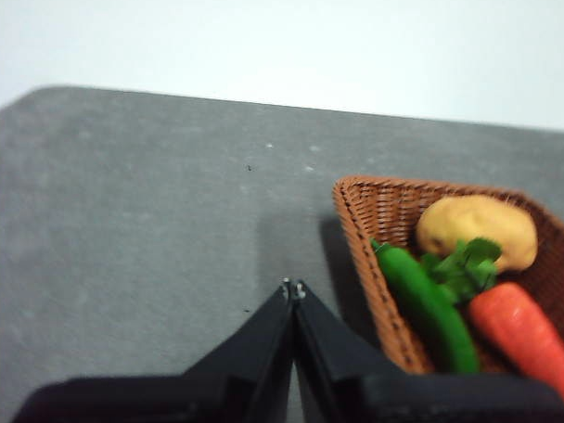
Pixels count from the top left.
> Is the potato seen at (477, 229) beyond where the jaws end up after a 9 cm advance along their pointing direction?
yep
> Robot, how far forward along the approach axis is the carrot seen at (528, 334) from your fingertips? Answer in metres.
approximately 0.106 m
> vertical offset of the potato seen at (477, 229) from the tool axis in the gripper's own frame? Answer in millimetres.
down 59 mm
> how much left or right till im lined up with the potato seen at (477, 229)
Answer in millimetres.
right 143 mm
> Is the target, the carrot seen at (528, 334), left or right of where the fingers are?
right
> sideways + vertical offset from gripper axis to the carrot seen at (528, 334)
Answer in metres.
right 0.146 m; down 0.094 m
